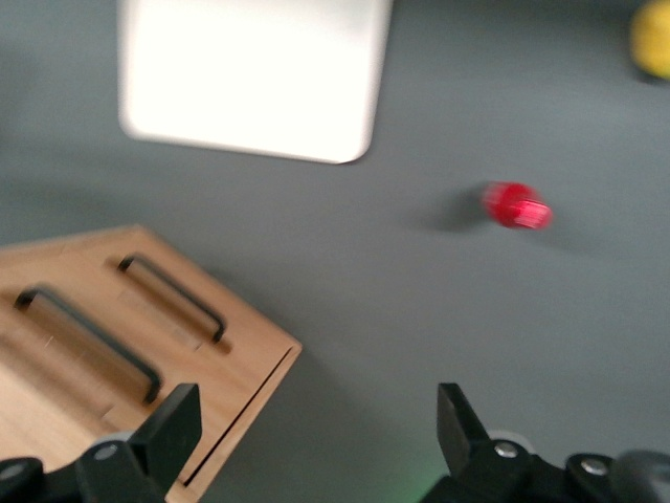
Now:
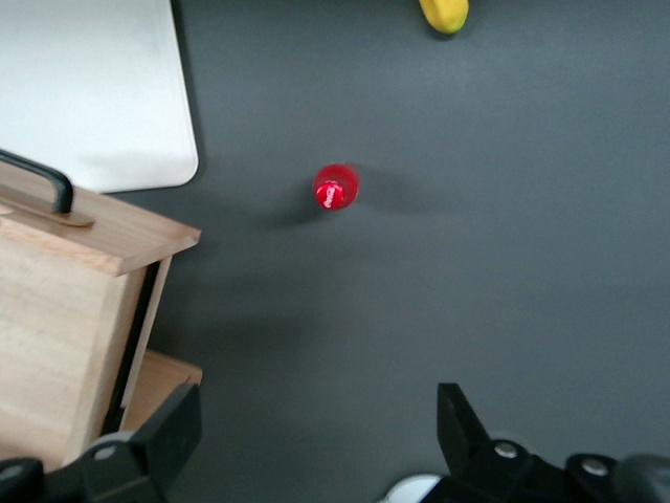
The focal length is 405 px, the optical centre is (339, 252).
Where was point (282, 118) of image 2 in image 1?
[461, 125]
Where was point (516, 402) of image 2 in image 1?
hidden
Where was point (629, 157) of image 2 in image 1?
out of view
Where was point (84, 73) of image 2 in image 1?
[281, 38]
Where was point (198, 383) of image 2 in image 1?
[299, 357]
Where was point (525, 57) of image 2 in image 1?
out of view
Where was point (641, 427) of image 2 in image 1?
out of view
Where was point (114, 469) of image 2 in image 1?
on the gripper
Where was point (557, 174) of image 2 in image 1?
out of view
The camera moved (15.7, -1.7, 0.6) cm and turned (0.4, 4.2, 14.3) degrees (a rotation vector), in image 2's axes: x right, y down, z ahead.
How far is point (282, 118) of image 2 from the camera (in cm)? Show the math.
Match in image 1: (461, 125)
Lens distortion: small
Corrected for the turn = (461, 125) rotated by (-0.4, -4.2, -14.3) degrees = (395, 108)
Shift in x = 395 - 282 = 113 px
Pixels from centre = 395 - 339 = 56 px
Depth = (focal length · move right - pixels from centre · move ahead) / shift = (405 · 15.7 - 56 · 0.6) / 113 = (6358.5 - 33.6) / 113 = 6324.9 / 113 = 56.0 cm
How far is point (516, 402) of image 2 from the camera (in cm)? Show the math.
Match in image 1: hidden, so can't triangulate
Depth by eye ≈ 64.1 cm
